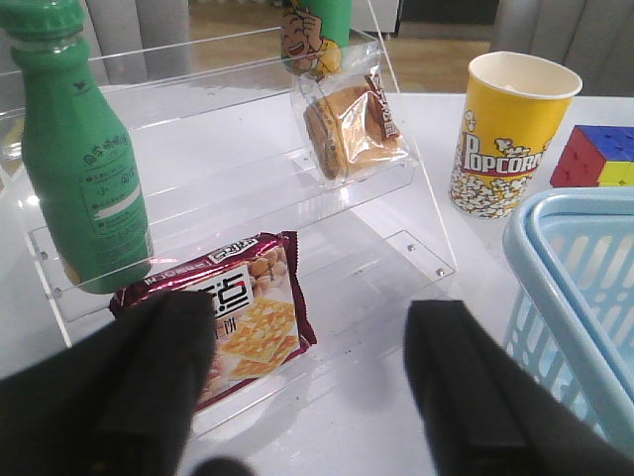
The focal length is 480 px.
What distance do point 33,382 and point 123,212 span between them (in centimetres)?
27.4

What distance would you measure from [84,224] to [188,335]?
26.1 centimetres

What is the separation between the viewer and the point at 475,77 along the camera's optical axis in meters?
0.53

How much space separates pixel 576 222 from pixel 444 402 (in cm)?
31.6

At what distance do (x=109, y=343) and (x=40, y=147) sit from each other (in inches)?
9.79

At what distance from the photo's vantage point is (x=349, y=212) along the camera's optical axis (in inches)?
24.43

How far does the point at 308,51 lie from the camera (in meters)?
0.45

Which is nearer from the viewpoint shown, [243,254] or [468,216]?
[243,254]

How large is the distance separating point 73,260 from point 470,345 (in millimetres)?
319

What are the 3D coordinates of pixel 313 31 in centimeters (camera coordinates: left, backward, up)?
(0.4, -43.8, 16.6)

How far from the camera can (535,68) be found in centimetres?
57.5

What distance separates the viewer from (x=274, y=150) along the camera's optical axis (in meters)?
0.73

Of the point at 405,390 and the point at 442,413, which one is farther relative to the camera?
the point at 405,390

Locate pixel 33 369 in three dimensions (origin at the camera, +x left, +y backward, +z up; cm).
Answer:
(4.6, -8.0, -2.5)

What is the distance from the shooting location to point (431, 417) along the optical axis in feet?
0.30

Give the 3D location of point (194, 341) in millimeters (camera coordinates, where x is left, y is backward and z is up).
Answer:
(24, -95, -24)

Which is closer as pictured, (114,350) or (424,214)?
(114,350)

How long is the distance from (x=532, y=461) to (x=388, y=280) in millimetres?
468

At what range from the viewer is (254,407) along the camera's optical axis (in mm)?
410

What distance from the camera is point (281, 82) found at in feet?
1.45

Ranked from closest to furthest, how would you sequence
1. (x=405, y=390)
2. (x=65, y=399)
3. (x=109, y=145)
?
(x=65, y=399)
(x=109, y=145)
(x=405, y=390)

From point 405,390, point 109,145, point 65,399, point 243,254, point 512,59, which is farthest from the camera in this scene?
point 512,59

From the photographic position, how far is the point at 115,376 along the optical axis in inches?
3.14
